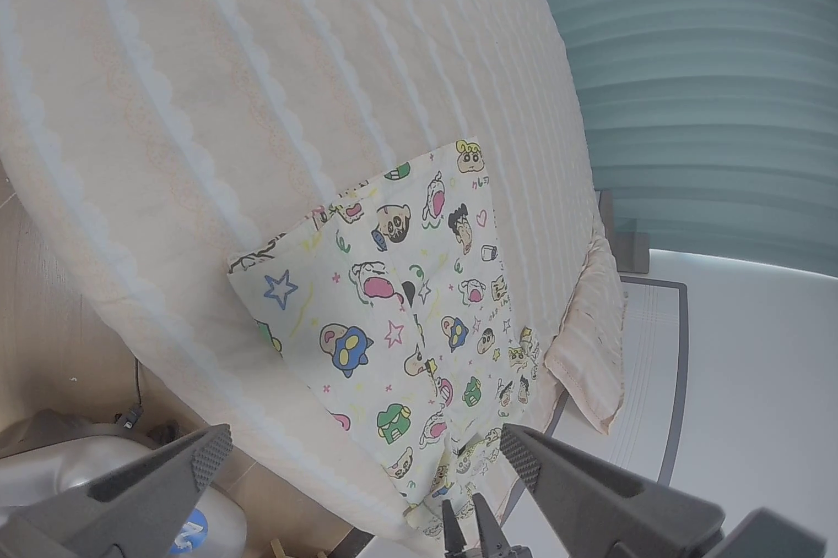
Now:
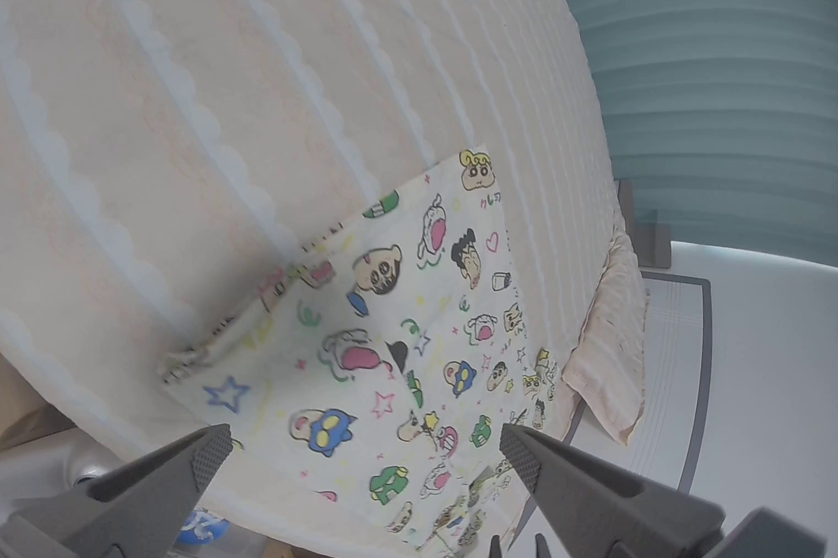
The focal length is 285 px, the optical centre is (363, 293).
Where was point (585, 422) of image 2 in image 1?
[567, 412]
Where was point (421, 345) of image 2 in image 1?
[424, 293]
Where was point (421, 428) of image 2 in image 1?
[424, 366]
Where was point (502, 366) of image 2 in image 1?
[490, 332]
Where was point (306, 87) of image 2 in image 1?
[346, 77]
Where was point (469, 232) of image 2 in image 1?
[462, 206]
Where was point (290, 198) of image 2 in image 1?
[332, 155]
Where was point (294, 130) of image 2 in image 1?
[337, 106]
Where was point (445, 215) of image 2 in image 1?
[444, 189]
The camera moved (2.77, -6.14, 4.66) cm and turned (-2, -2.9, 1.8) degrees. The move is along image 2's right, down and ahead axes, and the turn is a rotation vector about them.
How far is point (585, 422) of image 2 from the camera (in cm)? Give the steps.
In image 1: (567, 412)
Lens distortion: too large to triangulate
Depth by eye ≈ 75.7 cm
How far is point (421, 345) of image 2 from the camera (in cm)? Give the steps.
In image 1: (424, 293)
Lens distortion: small
With the camera's turn undone = (424, 293) rotated by (2, 2.9, -1.8) degrees = (439, 281)
Parallax in y = 281 − 345 = -64 px
Pixels from centre = 281 − 293 = -12 px
Depth = (focal length × move down − pixels from centre × move ahead) ÷ parallax = (285 × (-6.14) − (-12) × 4.66) ÷ (-64) = (-1749.9 − (-55.92)) ÷ (-64) = -1693.98 ÷ (-64) = 26.5 cm
